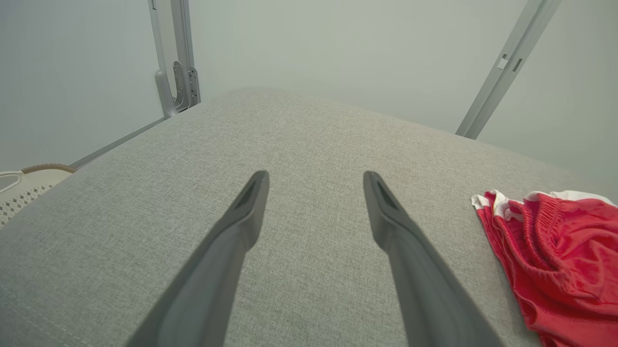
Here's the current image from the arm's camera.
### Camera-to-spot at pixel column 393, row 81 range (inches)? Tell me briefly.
About 25.6 in from the camera.

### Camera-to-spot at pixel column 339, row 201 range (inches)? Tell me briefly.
About 9.2 in from the camera.

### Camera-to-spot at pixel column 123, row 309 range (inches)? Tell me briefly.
About 5.5 in from the camera.

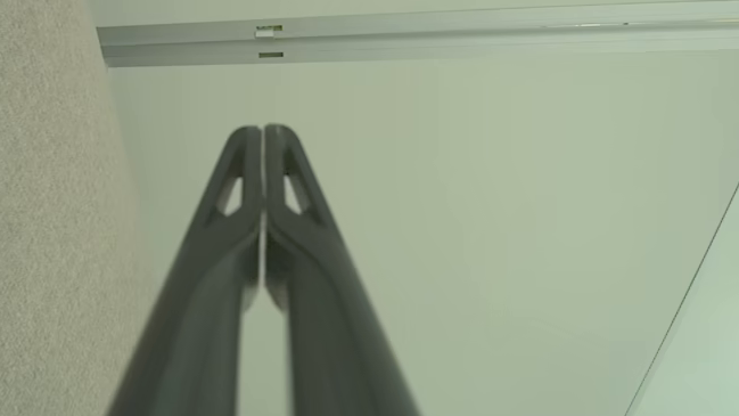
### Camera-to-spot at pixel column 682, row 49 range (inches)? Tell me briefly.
About 28.7 in from the camera.

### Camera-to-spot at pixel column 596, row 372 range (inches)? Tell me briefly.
About 46.6 in from the camera.

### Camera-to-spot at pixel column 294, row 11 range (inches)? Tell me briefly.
About 24.7 in from the camera.

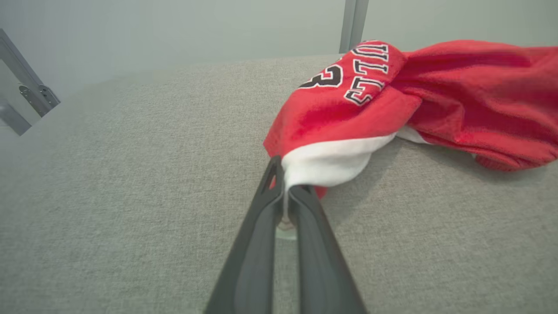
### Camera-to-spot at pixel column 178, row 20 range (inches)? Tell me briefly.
About 20.5 in from the camera.

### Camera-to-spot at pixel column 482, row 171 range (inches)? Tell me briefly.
About 6.3 in from the camera.

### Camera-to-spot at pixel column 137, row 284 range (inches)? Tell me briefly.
About 4.6 in from the camera.

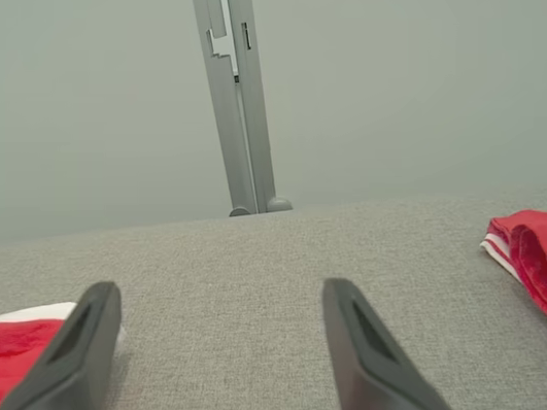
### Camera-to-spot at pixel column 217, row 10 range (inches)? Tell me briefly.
About 23.9 in from the camera.

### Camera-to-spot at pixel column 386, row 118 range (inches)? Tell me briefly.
About 25.6 in from the camera.

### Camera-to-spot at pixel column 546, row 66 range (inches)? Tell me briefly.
About 23.9 in from the camera.

